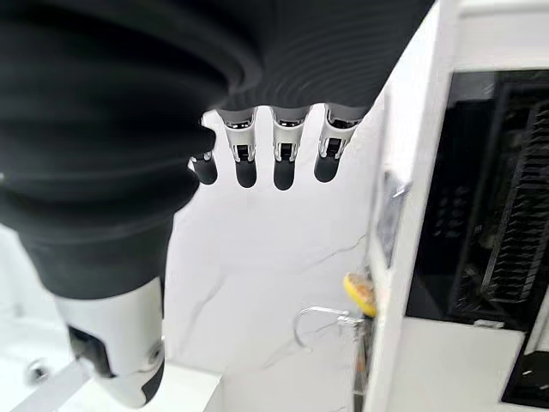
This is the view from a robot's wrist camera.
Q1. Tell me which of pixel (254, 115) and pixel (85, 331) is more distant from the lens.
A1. pixel (254, 115)

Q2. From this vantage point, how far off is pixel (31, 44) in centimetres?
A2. about 2.9 centimetres

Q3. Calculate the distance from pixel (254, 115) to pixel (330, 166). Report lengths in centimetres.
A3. about 6.2 centimetres

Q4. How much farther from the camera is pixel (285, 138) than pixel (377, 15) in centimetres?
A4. about 9.4 centimetres

